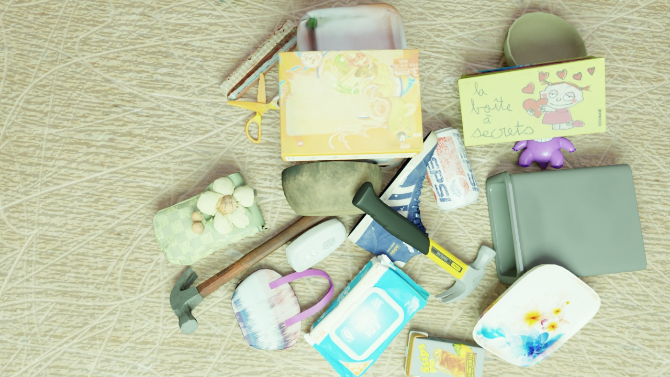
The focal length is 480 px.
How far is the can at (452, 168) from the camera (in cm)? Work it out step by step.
Opposite edges: (434, 131), (460, 207)
Physical span ≈ 14.1 cm
Apparent span = √((460 − 434)² + (207 − 131)²) = 80 px
Distance from the camera = focal length × physical span ÷ apparent span = 480 × 14.1 ÷ 80 = 84.6 cm
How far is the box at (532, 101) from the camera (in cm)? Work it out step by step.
Opposite edges: (460, 108), (605, 93)
Physical span ≈ 24.5 cm
Apparent span = √((605 − 460)² + (108 − 93)²) = 146 px
Distance from the camera = focal length × physical span ÷ apparent span = 480 × 24.5 ÷ 146 = 80.5 cm
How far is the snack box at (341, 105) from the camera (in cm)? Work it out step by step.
Opposite edges: (279, 105), (420, 105)
Physical span ≈ 20.2 cm
Apparent span = 420 − 279 = 141 px
Distance from the camera = focal length × physical span ÷ apparent span = 480 × 20.2 ÷ 141 = 68.8 cm
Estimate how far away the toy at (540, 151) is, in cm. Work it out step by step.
Opposite edges: (512, 149), (574, 147)
Physical span ≈ 11.3 cm
Apparent span = √((574 − 512)² + (149 − 147)²) = 62 px
Distance from the camera = focal length × physical span ÷ apparent span = 480 × 11.3 ÷ 62 = 87.5 cm
